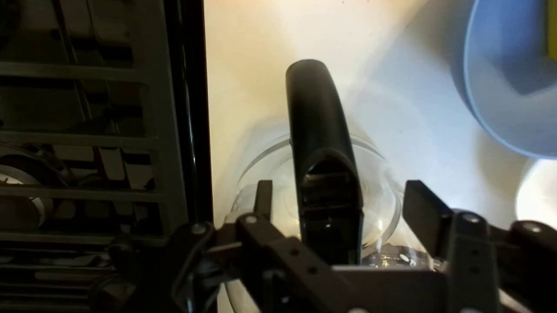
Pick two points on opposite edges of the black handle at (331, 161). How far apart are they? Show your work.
Physical span ≈ 2.7 cm
Opposite edges: (294, 165), (354, 159)
Apparent span = √((354 − 294)² + (165 − 159)²) = 60 px
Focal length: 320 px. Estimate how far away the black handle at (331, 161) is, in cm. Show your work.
Distance = focal length × physical span / apparent span = 320 × 2.7 / 60 = 14.4 cm
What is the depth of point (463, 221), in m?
0.118
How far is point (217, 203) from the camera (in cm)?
30.4
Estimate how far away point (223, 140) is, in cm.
27.0
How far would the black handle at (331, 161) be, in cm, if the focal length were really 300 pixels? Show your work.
Distance = focal length × physical span / apparent span = 300 × 2.7 / 60 = 13.5 cm
